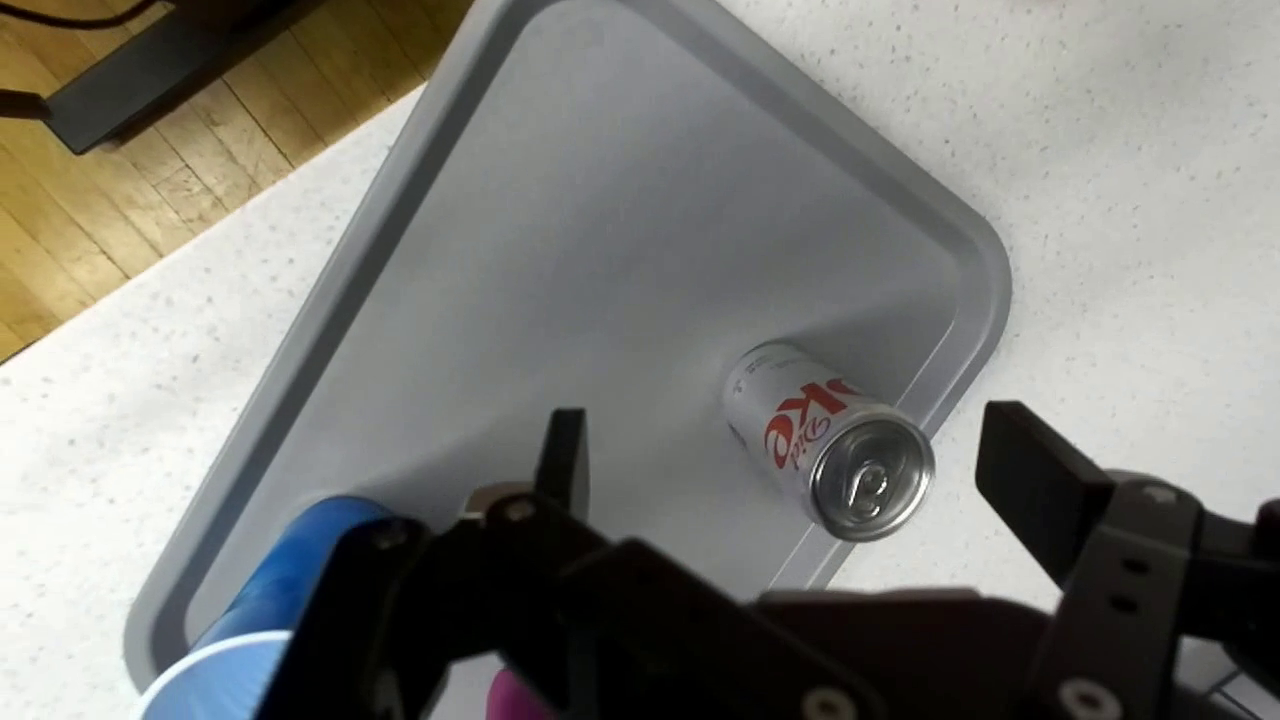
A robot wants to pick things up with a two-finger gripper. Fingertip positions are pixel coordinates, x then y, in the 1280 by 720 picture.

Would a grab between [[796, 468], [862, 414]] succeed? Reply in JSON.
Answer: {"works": false, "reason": "too_narrow"}

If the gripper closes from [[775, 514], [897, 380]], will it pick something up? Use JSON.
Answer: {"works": true}

